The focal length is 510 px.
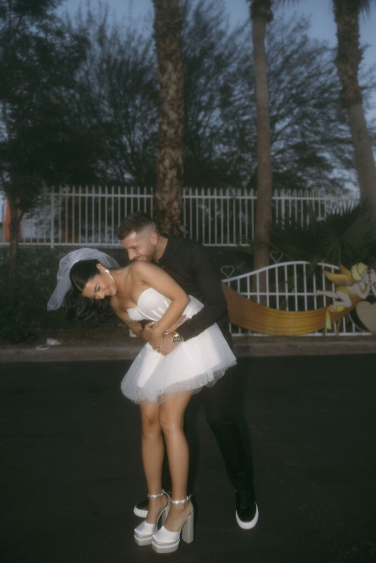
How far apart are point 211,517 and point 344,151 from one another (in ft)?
58.9

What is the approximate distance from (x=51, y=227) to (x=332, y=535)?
10.4 meters

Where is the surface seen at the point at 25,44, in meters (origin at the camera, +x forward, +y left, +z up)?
(10.81, 3.46, 5.04)

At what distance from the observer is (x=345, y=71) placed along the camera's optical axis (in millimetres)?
12312

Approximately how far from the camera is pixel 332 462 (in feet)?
12.1

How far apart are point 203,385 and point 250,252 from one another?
9.11m

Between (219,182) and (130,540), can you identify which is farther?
(219,182)

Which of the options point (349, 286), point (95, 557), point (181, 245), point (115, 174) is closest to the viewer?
point (95, 557)

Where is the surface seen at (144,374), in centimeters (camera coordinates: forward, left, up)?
(277, 24, -50)

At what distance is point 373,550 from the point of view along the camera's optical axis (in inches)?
96.7

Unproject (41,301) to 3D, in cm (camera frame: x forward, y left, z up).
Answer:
(1002, 289, -38)

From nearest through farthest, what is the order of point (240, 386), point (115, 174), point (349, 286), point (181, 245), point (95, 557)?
point (95, 557), point (181, 245), point (240, 386), point (349, 286), point (115, 174)

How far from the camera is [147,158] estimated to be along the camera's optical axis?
1781 cm

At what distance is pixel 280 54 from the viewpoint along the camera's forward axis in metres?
18.7

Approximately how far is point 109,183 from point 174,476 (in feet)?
51.0

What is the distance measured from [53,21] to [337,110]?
685 centimetres

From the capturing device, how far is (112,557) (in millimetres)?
2451

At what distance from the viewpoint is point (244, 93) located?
18359 millimetres

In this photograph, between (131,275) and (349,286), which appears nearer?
(131,275)

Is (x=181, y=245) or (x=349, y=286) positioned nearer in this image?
(x=181, y=245)

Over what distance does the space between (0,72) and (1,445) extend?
9.10m

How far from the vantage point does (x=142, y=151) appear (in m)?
17.8

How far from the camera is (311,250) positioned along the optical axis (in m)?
10.7
